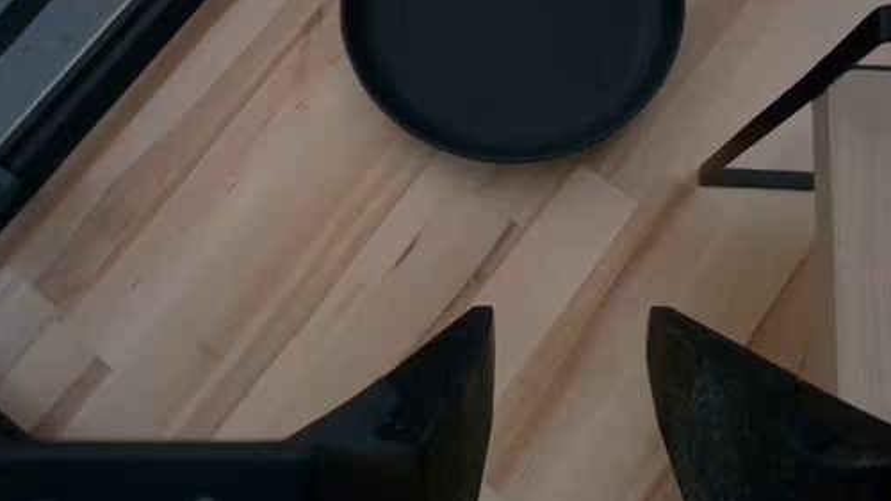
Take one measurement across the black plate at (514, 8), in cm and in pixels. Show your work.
True size: about 19.1 cm
Edge pixels: (344, 37), (679, 37)
Size in the image = 679 - 344 = 335 px
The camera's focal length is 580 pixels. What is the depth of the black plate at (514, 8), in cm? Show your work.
Depth = focal length * true size / size in the image = 580 * 19.1 / 335 = 33.1 cm
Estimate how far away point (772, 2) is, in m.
0.356
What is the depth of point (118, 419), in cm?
32.1
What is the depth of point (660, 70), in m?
0.322
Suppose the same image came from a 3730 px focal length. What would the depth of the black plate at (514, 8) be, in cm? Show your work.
Depth = focal length * true size / size in the image = 3730 * 19.1 / 335 = 212.7 cm
